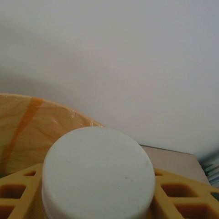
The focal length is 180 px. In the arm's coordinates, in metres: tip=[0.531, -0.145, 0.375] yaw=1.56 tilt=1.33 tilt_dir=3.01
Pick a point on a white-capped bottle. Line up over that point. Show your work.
White-capped bottle: pixel (97, 178)
Spot straight below the gripper: (94, 173)
Gap right in the image ≈ -0.012 m
Gap up in the image ≈ -0.018 m
Image right, in the arm's axes = (cos(yaw), sin(yaw)) = (cos(1.56), sin(1.56)) = (0.011, 1.000)
Image up, in the arm's axes = (-sin(yaw), cos(yaw)) = (-1.000, 0.011)
Move = gap right · image right + gap up · image up = -0.012 · (0.011, 1.000) + (-0.018) · (-1.000, 0.011) = (0.018, -0.012) m
New position = tip + move = (0.531, -0.145) + (0.018, -0.012) = (0.549, -0.157) m
Length of the move = √(0.018² + (-0.012)²) = 0.022 m
Lined up to begin with (within 0.02 m)? 0.022 ≥ 0.02, so no
